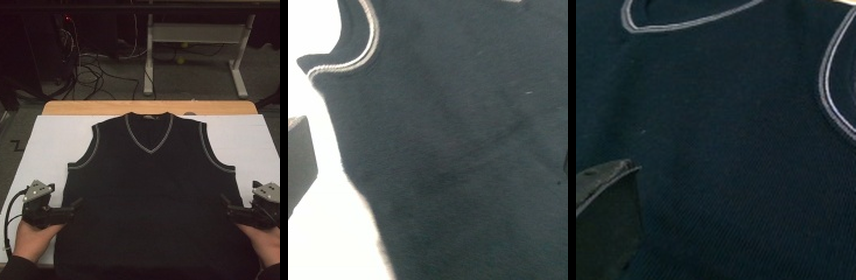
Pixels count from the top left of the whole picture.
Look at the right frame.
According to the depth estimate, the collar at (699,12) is 14.4 inches from the camera.
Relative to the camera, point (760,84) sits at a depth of 10.2 inches.
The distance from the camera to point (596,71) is 11.4 inches.
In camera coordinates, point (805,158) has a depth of 7.8 inches.
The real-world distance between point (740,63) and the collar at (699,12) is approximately 4.4 inches.
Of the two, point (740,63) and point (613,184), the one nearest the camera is point (613,184).
